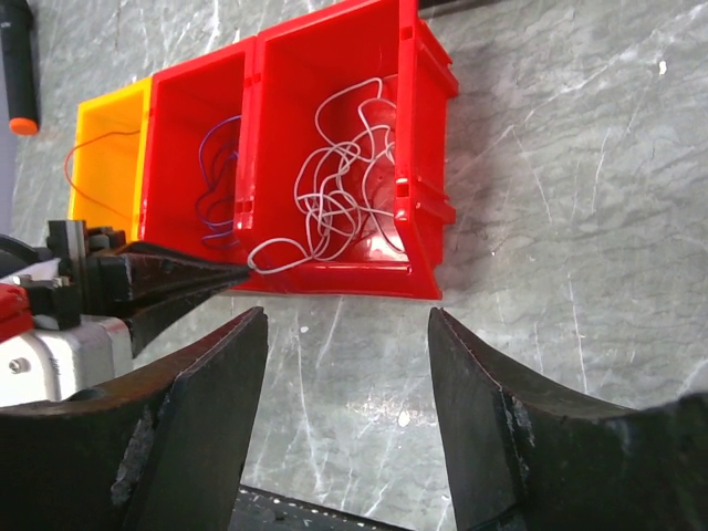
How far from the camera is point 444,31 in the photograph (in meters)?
0.31

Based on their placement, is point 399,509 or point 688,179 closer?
point 688,179

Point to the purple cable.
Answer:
[216,166]

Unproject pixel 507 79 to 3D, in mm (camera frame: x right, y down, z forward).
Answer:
(95, -121, 284)

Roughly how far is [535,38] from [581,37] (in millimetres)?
27

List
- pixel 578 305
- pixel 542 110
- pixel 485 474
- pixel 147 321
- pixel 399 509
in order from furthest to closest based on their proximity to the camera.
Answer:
pixel 399 509 → pixel 542 110 → pixel 578 305 → pixel 147 321 → pixel 485 474

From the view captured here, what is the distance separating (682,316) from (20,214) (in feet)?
2.71

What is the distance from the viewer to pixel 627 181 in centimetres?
24.3

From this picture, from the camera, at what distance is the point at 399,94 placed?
236 mm

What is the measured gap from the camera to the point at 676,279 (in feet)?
0.75

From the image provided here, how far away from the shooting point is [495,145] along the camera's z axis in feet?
0.93

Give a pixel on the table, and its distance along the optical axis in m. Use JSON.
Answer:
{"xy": [553, 221], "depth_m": 0.261}

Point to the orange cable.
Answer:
(112, 133)

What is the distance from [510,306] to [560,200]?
0.233 ft

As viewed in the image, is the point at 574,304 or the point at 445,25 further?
the point at 445,25

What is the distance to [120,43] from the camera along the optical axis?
549 millimetres

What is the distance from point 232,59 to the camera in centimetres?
31.0

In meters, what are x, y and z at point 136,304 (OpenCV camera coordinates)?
(-0.119, 0.022, 0.227)

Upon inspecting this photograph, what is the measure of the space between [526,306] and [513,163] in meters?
0.09

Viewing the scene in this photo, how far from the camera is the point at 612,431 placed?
0.04 meters
